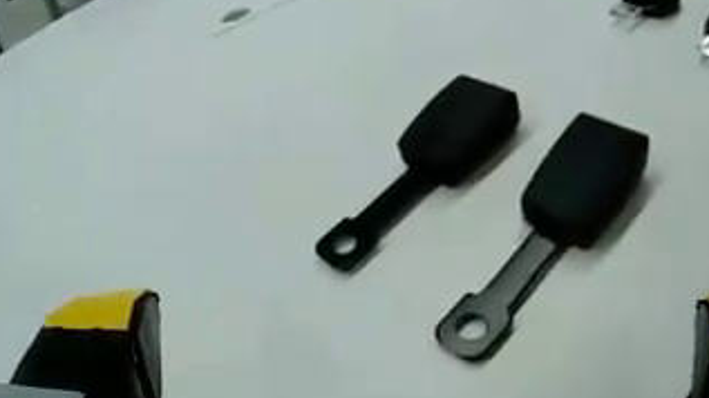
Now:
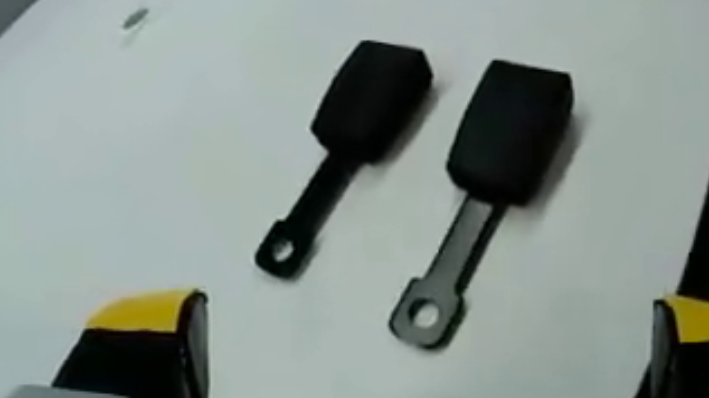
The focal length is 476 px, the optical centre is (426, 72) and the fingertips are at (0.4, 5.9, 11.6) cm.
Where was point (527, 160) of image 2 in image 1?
[596, 208]
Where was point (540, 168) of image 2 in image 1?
[607, 217]
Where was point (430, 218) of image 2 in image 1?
[494, 244]
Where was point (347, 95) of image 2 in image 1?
[437, 120]
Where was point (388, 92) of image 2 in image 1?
[476, 125]
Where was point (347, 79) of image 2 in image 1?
[439, 107]
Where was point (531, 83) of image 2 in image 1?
[612, 139]
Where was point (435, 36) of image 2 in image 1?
[526, 83]
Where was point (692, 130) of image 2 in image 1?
out of view
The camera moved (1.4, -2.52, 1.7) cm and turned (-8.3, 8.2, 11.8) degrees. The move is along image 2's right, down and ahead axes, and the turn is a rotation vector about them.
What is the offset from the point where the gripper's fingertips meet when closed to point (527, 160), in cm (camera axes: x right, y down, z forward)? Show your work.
Match in image 1: (596, 208)
Lens distortion: large, but it mostly cancels out here
Corrected for the turn = (596, 208) rotated by (8.3, -8.2, -11.8) degrees = (535, 104)
Disparity in y = 104 - 160 = -56 px
Pixels from centre = 104 - 72 = 32 px
Depth = (focal length * move down - pixels from centre * move ahead) / disparity = (476 * (-2.52) - 32 * 1.7) / (-56) = (-1199.52 - 54.4) / (-56) = -1253.92 / (-56) = 22.4 cm
Right of the camera: about 4.9 cm
Down from the camera: about 4.3 cm
From the fingertips = (right, down, depth) - fingertips = (4.9, 4.3, 22.4) - (0.4, 5.9, 11.6) = (4.5, -1.6, 10.8) cm
If I closed now, would that point be between the fingertips? no
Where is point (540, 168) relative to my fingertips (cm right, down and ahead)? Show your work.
Match in image 1: (607, 217)
Lens distortion: large, but it mostly cancels out here
Corrected for the turn = (607, 217) rotated by (8.3, -8.2, -11.8) degrees = (546, 110)
Disparity in y = 110 - 168 = -58 px
Pixels from centre = 110 - 72 = 38 px
Depth = (focal length * move down - pixels from centre * move ahead) / disparity = (476 * (-2.52) - 38 * 1.7) / (-58) = (-1199.52 - 64.6) / (-58) = -1264.12 / (-58) = 21.8 cm
Right of the camera: about 5.4 cm
Down from the camera: about 4.6 cm
From the fingertips = (right, down, depth) - fingertips = (5.4, 4.6, 21.8) - (0.4, 5.9, 11.6) = (5.0, -1.3, 10.2) cm
If I closed now, would that point be between the fingertips? no
